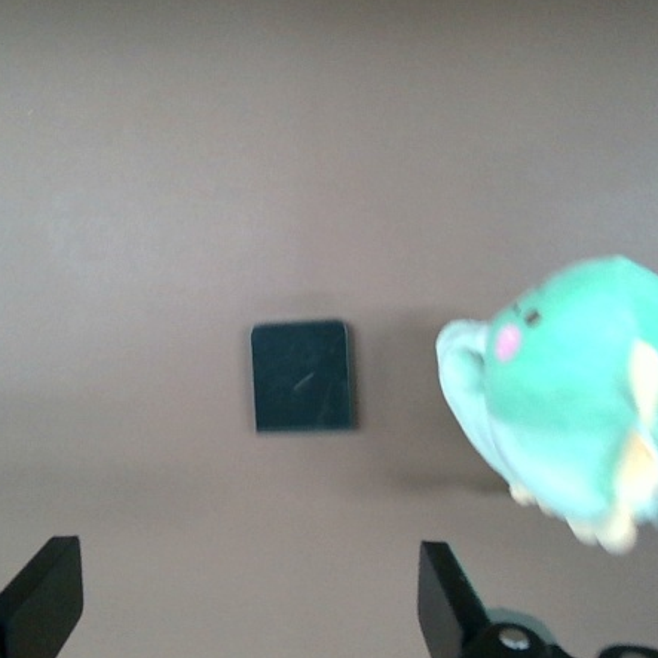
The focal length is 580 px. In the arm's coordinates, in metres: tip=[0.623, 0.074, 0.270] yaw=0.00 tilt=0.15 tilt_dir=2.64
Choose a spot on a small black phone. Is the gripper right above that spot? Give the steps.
Small black phone: pixel (302, 378)
Where the gripper would land: (324, 408)
Error right in the image ≈ -0.017 m
Error up in the image ≈ 0.023 m
Image right, in the arm's axes = (cos(yaw), sin(yaw)) = (cos(0.00), sin(0.00)) = (1.000, 0.000)
Image up, in the arm's axes = (-sin(yaw), cos(yaw)) = (0.000, 1.000)
Move = error right × image right + error up × image up = -0.017 × (1.000, 0.000) + 0.023 × (0.000, 1.000) = (-0.017, 0.023) m
New position = tip + move = (0.623, 0.074) + (-0.017, 0.023) = (0.606, 0.097) m
Distance to move = √((-0.017)² + 0.023²) = 0.029 m
Lined up (within 0.02 m)? 0.029 ≥ 0.02, so no
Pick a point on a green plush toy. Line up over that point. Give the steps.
Green plush toy: pixel (594, 395)
Where the gripper would land: (324, 408)
Error right in the image ≈ 0.129 m
Error up in the image ≈ 0.032 m
Image right, in the arm's axes = (cos(yaw), sin(yaw)) = (cos(0.00), sin(0.00)) = (1.000, 0.000)
Image up, in the arm's axes = (-sin(yaw), cos(yaw)) = (0.000, 1.000)
Move = error right × image right + error up × image up = 0.129 × (1.000, 0.000) + 0.032 × (0.000, 1.000) = (0.129, 0.032) m
New position = tip + move = (0.623, 0.074) + (0.129, 0.032) = (0.752, 0.106) m
Distance to move = √(0.129² + 0.032²) = 0.133 m
Lined up to begin with (within 0.02 m)? 0.133 ≥ 0.02, so no
